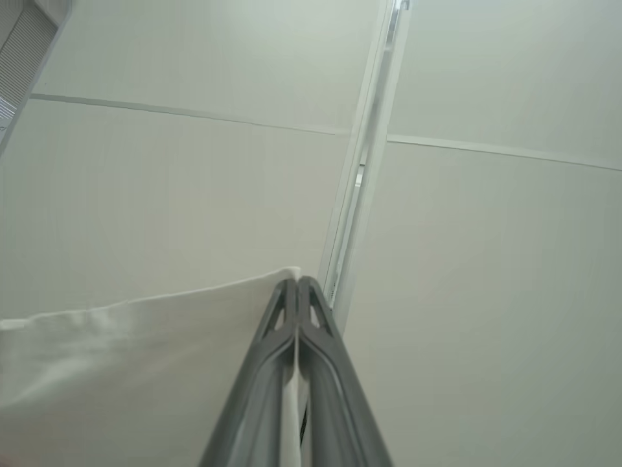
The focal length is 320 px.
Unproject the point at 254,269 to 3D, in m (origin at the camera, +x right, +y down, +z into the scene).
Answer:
(-0.122, 0.076, 0.670)

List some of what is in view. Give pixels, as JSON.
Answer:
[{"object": "garment", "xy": [138, 370]}]

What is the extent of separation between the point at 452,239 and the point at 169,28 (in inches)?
35.32

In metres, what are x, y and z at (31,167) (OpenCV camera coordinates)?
(-0.735, -0.175, 0.798)

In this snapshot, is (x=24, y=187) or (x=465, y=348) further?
(x=24, y=187)

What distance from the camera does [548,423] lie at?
0.535 m

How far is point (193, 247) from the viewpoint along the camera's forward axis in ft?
2.294

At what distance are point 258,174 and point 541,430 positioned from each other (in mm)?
727

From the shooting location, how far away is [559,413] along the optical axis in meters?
0.537

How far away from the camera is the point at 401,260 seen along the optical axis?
64.3 cm

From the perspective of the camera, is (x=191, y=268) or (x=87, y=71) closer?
(x=191, y=268)

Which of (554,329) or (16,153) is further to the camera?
(16,153)

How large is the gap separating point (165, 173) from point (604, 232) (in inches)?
36.30

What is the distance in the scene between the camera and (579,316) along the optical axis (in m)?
0.578

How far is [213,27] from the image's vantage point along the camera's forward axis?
33.71 inches

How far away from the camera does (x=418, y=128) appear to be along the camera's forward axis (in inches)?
28.34

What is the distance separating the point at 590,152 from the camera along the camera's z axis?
26.18 inches

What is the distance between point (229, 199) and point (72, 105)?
21.35 inches
